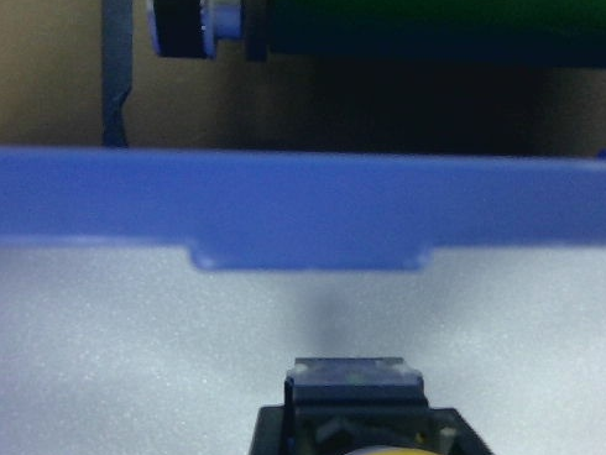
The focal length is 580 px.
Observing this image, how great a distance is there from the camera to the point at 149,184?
0.070 m

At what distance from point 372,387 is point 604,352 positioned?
0.373 feet

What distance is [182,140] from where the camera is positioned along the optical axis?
0.203m

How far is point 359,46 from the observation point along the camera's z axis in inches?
5.61

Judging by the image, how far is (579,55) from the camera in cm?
14.5

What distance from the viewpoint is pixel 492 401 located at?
0.202 m

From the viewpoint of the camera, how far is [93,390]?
19.2 centimetres

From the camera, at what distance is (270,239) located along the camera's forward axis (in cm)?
7.2

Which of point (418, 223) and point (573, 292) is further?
point (573, 292)

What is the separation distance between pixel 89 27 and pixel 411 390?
0.516ft

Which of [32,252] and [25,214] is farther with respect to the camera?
[32,252]

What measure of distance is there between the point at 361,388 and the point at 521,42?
3.70 inches

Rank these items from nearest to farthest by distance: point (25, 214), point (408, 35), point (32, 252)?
point (25, 214) < point (408, 35) < point (32, 252)

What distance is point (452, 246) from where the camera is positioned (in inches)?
2.93

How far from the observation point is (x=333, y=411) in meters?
0.128

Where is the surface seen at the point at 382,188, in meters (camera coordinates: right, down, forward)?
(0.010, -0.005, 0.072)

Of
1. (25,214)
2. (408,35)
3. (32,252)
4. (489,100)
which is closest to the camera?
(25,214)

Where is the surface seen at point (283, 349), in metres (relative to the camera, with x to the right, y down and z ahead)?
(-0.007, 0.042, 0.196)

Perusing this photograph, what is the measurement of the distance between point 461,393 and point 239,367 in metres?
0.079

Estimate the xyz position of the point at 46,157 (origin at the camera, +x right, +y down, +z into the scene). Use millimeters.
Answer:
(-30, -8, 68)

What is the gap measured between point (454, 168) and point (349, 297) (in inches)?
5.00

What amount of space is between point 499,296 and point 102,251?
135 mm

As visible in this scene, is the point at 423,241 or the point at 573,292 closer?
the point at 423,241
